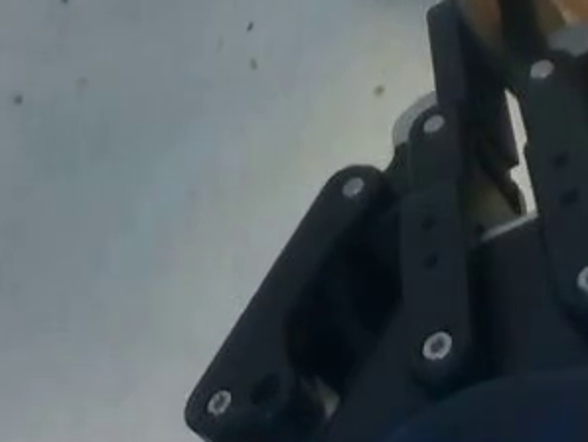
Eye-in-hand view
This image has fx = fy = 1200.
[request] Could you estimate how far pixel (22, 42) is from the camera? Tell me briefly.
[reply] In this image, the depth of pixel (22, 42) is roughly 12.7 inches.
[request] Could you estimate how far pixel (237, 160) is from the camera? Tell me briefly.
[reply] In this image, the depth of pixel (237, 160) is roughly 13.8 inches.
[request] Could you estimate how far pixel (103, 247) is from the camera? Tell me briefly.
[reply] In this image, the depth of pixel (103, 247) is roughly 14.8 inches.
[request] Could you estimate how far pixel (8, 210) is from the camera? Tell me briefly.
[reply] In this image, the depth of pixel (8, 210) is roughly 14.4 inches.
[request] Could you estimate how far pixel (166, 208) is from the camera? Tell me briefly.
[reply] In this image, the depth of pixel (166, 208) is roughly 14.3 inches.
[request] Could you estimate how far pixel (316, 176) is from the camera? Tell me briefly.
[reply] In this image, the depth of pixel (316, 176) is roughly 13.9 inches.
